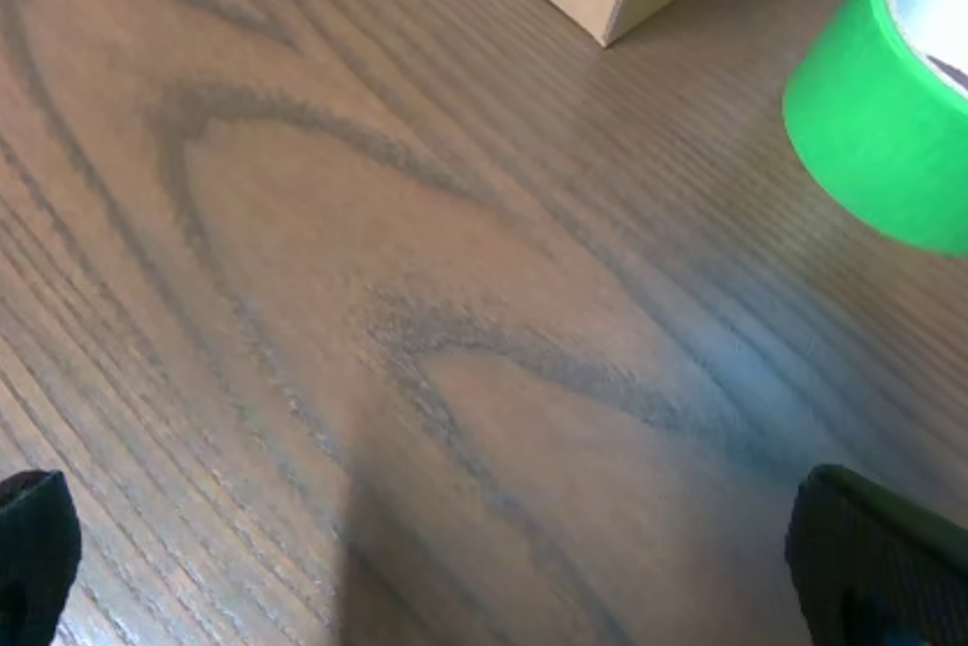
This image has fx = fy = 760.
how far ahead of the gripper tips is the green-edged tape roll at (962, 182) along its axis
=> Around 115 mm.
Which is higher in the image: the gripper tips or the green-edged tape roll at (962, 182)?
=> The green-edged tape roll at (962, 182).
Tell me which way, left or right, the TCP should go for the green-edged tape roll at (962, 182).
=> Right.
